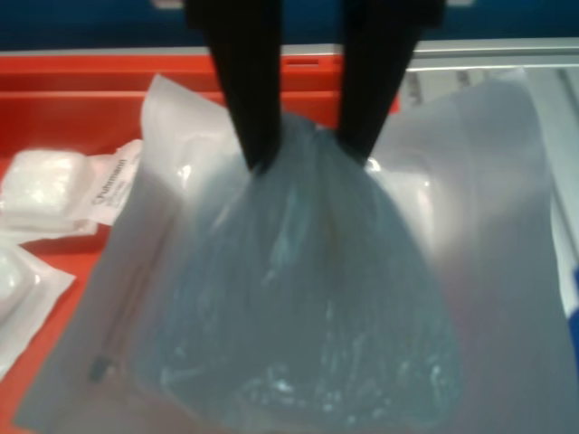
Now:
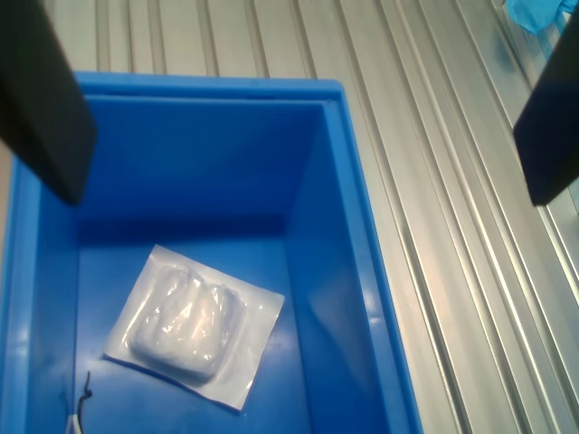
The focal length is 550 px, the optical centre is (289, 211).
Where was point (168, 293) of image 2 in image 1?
out of view
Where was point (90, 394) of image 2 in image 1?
out of view
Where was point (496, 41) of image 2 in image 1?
out of view
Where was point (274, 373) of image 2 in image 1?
out of view
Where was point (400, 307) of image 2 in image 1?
out of view
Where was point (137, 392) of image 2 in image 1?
out of view
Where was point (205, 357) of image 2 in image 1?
out of view
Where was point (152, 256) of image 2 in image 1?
out of view
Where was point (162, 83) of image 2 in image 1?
out of view
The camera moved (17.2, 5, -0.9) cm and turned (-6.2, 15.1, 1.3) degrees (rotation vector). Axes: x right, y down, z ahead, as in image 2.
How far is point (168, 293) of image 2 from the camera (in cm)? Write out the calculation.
Match in image 1: out of view, so can't triangulate
Depth by eye: about 31.6 cm
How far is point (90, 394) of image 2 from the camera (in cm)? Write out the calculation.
Match in image 1: out of view, so can't triangulate
Depth by eye: about 29.9 cm
